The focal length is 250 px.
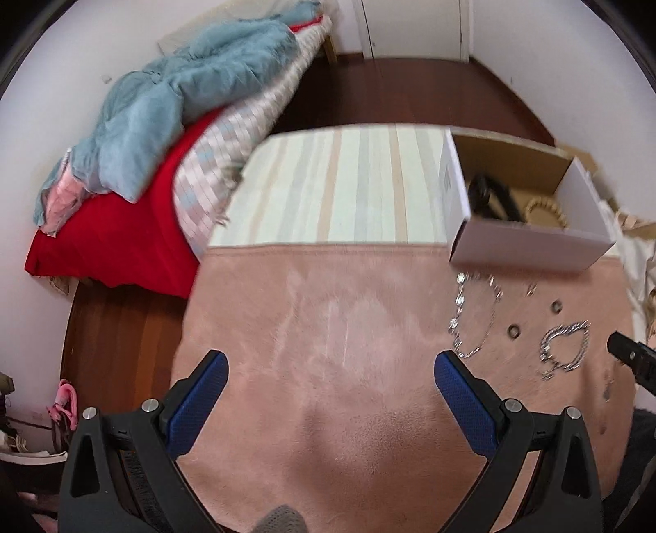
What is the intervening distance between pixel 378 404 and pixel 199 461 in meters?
0.196

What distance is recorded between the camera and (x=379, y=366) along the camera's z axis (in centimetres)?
20.1

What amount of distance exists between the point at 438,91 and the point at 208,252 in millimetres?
1608

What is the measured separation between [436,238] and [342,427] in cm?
19.9

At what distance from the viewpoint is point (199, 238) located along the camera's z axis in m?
0.375

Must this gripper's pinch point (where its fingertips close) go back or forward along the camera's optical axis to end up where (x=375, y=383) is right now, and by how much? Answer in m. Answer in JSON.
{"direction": "forward", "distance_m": 0.065}

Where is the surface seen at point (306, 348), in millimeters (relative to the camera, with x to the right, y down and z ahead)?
(-21, 63, 219)

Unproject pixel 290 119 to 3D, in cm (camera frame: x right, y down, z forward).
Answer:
(-21.5, -87.6, 118.0)

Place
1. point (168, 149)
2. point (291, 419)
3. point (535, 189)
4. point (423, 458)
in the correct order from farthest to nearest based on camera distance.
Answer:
point (168, 149) → point (535, 189) → point (291, 419) → point (423, 458)

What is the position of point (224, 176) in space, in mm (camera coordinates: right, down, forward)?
(-176, -171, 370)

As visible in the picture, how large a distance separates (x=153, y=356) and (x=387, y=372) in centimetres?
97.0

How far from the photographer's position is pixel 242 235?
0.290m

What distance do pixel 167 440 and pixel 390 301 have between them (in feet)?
0.660

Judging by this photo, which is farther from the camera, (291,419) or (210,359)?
(291,419)

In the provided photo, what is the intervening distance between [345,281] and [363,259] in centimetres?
2.9

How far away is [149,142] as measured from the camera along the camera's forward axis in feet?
0.947

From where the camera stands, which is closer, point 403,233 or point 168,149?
point 403,233

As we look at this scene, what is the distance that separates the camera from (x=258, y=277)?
0.260 metres

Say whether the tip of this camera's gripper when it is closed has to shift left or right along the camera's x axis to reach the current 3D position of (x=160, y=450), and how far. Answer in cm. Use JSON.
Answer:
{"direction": "left", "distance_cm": 4.5}

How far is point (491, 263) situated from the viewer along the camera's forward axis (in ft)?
0.683

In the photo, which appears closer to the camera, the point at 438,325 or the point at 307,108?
the point at 438,325

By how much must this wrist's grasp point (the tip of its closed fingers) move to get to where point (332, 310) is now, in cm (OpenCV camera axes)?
(0.3, -0.5, 9.9)

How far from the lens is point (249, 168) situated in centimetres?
34.8

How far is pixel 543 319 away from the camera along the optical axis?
0.583 ft

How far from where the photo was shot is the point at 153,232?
1.221ft

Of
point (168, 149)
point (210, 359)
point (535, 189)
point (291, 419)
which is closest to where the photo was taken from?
point (210, 359)

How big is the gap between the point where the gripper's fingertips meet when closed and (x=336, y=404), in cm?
9.5
